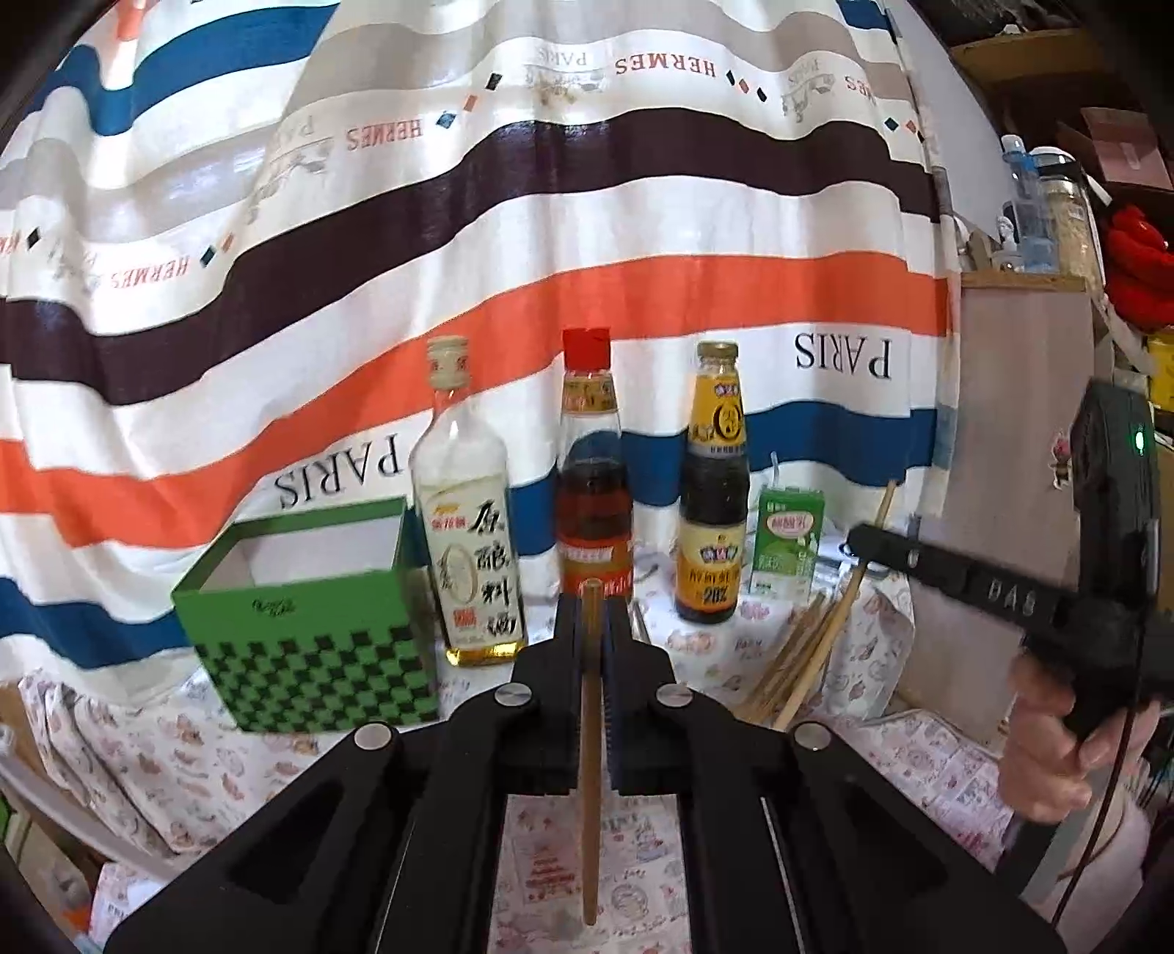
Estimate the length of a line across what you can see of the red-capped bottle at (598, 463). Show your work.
Actual size ≈ 4.9 cm
Opposite edges: (558, 463), (623, 463)
Size in the image = 623 - 558 = 65 px
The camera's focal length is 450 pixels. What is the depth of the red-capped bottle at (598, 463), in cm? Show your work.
Distance from the camera = focal length × actual size / size in the image = 450 × 4.9 / 65 = 33.9 cm
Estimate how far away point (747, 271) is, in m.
0.33
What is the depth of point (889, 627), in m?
0.47
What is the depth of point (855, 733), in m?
0.37
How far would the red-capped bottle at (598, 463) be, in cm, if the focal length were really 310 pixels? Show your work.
Distance from the camera = focal length × actual size / size in the image = 310 × 4.9 / 65 = 23.4 cm
